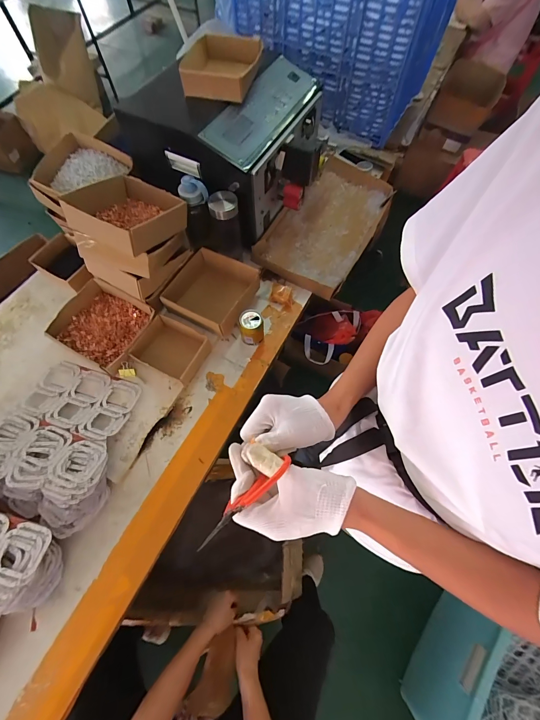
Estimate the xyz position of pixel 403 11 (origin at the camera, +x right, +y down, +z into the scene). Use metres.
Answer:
(0.350, -0.916, 0.801)

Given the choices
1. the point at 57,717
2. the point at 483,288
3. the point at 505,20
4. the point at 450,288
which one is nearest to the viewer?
the point at 483,288

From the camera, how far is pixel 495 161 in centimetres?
27.4

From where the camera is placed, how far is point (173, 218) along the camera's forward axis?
706mm

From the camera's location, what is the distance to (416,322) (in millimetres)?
324

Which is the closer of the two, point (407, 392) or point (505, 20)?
point (407, 392)

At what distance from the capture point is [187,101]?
29.18 inches

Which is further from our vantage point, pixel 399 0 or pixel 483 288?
pixel 399 0

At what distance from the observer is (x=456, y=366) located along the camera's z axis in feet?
0.911

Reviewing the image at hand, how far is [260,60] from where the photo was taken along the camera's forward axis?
755 mm

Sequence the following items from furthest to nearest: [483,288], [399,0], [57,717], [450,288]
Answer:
[399,0] → [57,717] → [450,288] → [483,288]

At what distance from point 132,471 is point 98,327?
0.378 meters

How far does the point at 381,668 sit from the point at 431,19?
2.063 m

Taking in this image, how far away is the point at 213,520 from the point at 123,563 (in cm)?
49.3

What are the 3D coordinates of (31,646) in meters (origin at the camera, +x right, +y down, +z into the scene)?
(-0.444, 0.533, 0.567)

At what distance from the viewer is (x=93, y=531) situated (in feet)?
2.100

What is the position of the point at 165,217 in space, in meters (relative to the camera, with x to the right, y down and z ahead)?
(-0.234, -0.321, 0.685)

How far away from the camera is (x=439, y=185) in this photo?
1.577m

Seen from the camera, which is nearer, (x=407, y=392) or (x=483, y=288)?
(x=483, y=288)

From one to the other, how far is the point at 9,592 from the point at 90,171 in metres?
0.935

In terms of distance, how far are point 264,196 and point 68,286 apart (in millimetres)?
591

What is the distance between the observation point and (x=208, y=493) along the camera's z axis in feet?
3.713

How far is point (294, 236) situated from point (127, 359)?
605 millimetres
